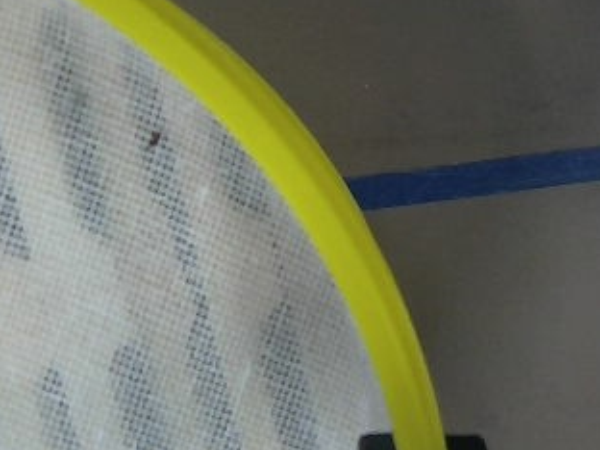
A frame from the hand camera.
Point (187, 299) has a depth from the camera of 16.0 cm.
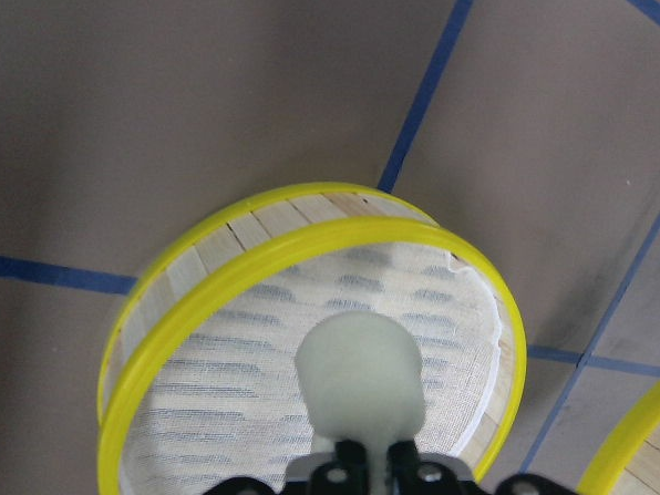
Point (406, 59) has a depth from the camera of 25.8 cm.
